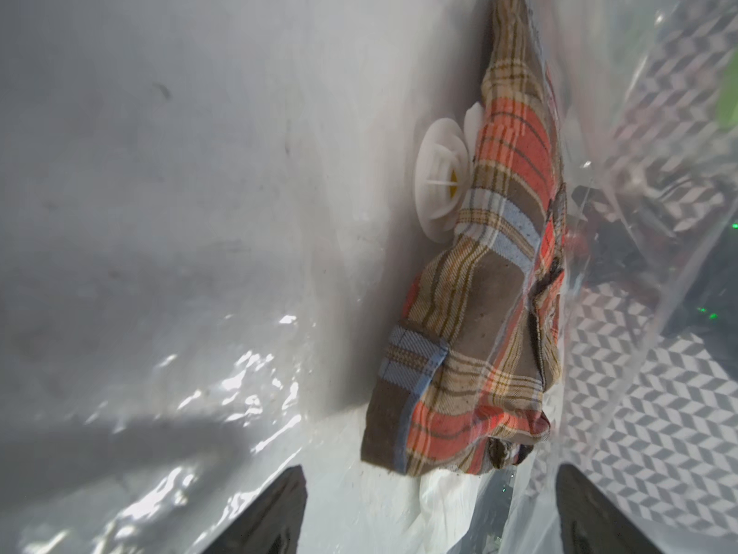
Q1. What's the additional depth of pixel (642, 412) compared with pixel (119, 444)? (in cm)
A1. Approximately 45.3 cm

Q2. Tell me if pixel (251, 372) is farther away than pixel (457, 68). (yes/no)
A2. No

Q3. Which one is more in the foreground, pixel (185, 524) or pixel (734, 305)?
A3. Pixel (185, 524)

Q4. Depth of pixel (152, 406) from the viewer? (in cm)
A4. Approximately 8.3 cm

Q5. Say how far pixel (734, 305) is from pixel (185, 524). (in cm)
A5. Approximately 47.7 cm

Q6. Say how far pixel (642, 412) is from pixel (251, 372). (in cm)
A6. Approximately 73.3 cm

